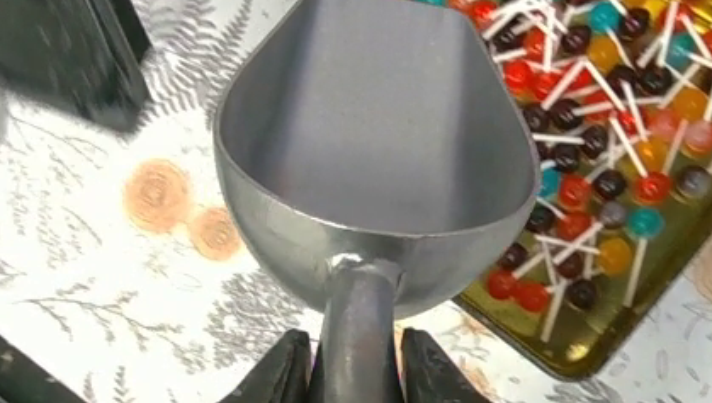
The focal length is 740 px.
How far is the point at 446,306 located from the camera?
14.00 inches

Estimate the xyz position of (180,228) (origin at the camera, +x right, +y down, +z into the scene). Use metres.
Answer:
(-0.093, 0.015, 0.390)

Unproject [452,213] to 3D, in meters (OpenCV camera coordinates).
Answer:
(0.023, 0.003, 0.177)

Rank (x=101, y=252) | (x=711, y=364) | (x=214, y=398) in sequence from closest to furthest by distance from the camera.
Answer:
(x=711, y=364) → (x=214, y=398) → (x=101, y=252)

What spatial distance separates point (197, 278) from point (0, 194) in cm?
13.0

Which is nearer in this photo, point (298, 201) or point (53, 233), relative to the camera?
point (298, 201)

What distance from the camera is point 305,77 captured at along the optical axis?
0.22 metres

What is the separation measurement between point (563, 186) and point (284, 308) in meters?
0.15

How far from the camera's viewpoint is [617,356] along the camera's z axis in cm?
33.4

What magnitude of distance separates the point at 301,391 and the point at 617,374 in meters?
0.25

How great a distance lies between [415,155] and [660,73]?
18.2cm

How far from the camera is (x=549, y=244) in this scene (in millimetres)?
335

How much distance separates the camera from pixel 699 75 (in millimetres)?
333

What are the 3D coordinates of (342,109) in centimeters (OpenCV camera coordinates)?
(-0.4, -2.6, 21.6)

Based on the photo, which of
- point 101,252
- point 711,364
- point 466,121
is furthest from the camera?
point 101,252

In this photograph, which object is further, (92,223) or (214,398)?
(92,223)

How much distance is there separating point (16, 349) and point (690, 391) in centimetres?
35.6

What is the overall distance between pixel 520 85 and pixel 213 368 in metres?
0.21

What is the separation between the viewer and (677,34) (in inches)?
13.11

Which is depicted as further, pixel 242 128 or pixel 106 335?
pixel 106 335

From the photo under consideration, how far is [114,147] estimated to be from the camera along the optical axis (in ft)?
1.33

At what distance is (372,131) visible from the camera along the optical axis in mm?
210

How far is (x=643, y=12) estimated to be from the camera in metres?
0.34
